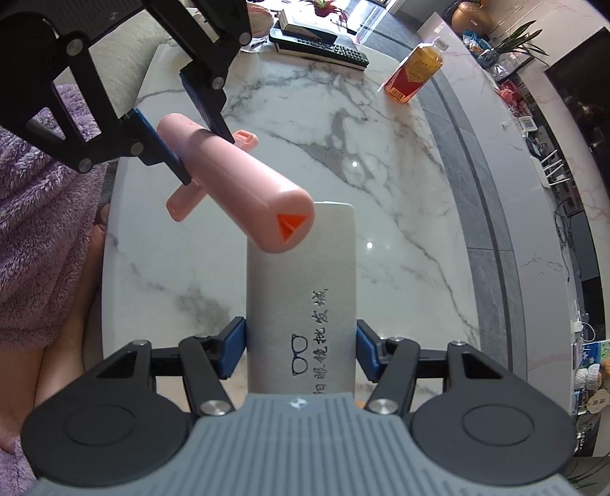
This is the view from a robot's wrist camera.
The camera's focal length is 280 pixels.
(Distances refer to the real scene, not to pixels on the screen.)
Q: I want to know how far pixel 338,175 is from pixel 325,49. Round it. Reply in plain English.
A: Best guess: 32 centimetres.
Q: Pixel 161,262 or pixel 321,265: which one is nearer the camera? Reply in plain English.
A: Pixel 321,265, I think.
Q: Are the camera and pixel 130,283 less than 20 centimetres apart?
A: No.
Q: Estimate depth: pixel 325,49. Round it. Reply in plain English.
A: The depth is 49 centimetres.
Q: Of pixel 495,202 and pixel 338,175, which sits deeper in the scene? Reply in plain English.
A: Probably pixel 495,202.
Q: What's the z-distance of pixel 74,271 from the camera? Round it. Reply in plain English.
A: 25 centimetres from the camera.
